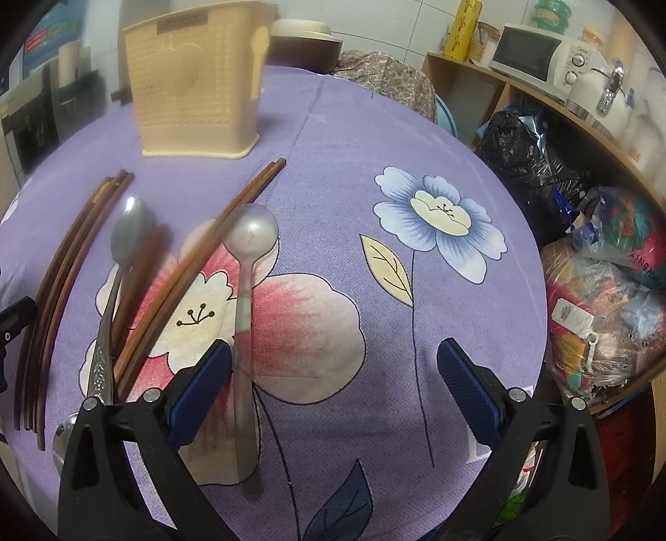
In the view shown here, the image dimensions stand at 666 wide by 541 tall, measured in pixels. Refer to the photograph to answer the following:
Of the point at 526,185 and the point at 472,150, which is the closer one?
the point at 526,185

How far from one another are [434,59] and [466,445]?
143.1cm

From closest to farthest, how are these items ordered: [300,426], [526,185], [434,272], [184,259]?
1. [300,426]
2. [184,259]
3. [434,272]
4. [526,185]

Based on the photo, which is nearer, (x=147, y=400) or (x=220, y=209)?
(x=147, y=400)

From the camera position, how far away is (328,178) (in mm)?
220

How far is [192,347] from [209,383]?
36 millimetres

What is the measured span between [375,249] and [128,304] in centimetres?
16.2

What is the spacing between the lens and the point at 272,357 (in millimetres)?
118

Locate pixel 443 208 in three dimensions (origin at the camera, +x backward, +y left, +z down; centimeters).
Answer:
(-22.8, -10.6, -5.8)

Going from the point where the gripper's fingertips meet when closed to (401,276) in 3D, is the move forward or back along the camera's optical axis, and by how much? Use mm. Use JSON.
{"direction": "forward", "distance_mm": 36}

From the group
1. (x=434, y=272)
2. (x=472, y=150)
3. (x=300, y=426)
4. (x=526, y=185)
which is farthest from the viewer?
(x=472, y=150)

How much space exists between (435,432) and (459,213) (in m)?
0.201

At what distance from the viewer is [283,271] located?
0.151m

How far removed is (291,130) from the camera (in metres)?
0.274

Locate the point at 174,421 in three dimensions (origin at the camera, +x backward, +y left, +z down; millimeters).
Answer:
(-55, 48, 46)

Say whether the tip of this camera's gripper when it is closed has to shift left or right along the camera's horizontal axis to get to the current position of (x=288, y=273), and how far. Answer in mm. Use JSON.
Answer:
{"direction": "left", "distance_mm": 28}

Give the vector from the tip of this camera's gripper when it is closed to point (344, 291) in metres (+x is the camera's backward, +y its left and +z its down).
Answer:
(-0.021, -0.005, -0.023)

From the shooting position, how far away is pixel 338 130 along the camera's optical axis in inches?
11.60

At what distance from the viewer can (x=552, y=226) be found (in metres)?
0.443

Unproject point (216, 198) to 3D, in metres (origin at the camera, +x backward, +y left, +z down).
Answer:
(-0.180, 0.091, -0.054)

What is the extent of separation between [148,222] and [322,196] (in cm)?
13.7

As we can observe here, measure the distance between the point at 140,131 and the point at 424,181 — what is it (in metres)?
0.315

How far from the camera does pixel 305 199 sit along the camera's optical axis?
19.7 cm

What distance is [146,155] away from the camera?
204 millimetres

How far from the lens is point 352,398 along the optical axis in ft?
0.366

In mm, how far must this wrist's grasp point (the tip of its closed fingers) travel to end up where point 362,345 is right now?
15

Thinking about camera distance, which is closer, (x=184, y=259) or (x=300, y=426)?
(x=300, y=426)
